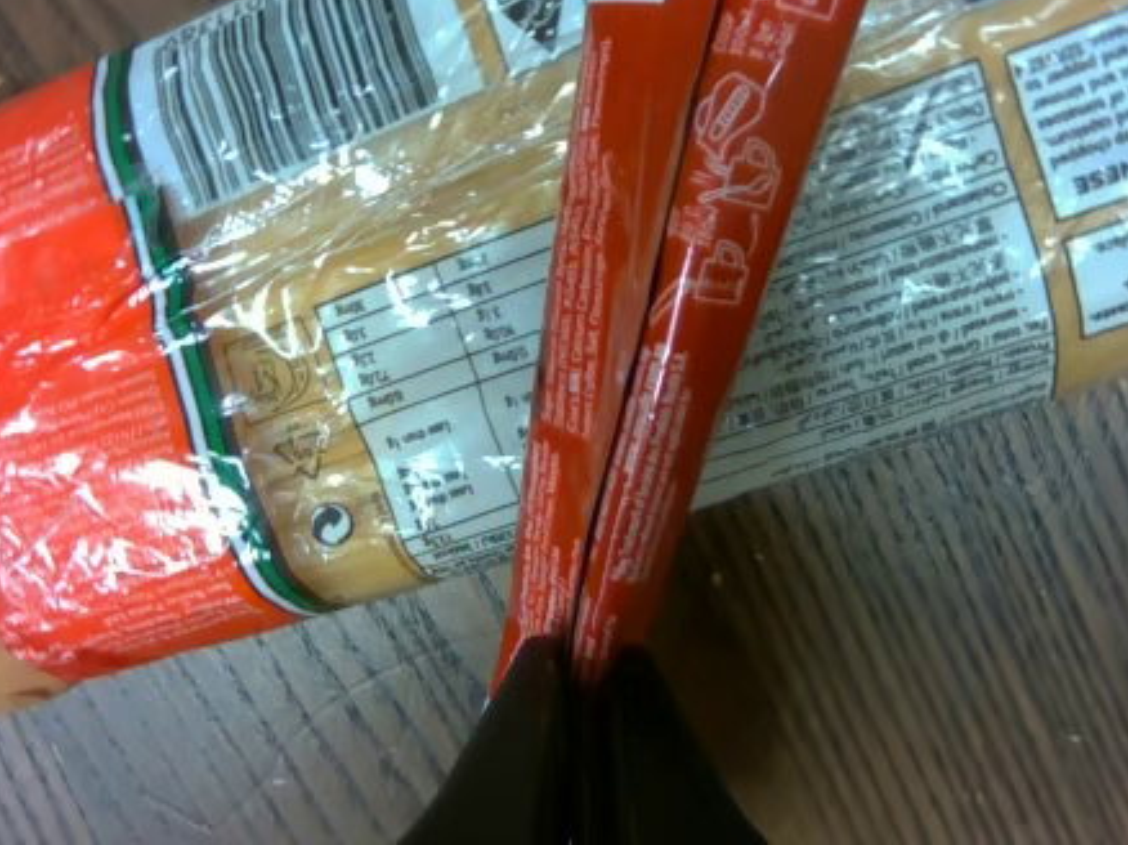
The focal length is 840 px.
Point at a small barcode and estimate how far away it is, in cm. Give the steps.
Location: (297, 75)
Edges: (165, 134), (410, 20)
Size in pixels = sqrt((410 - 165)**2 + (134 - 20)**2) = 270 px
Actual size ~ 3.4 cm
Depth = focal length * actual size / size in pixels = 840 * 3.4 / 270 = 10.6 cm
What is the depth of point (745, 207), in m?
0.069
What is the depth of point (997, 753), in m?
0.122
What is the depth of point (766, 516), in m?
0.125
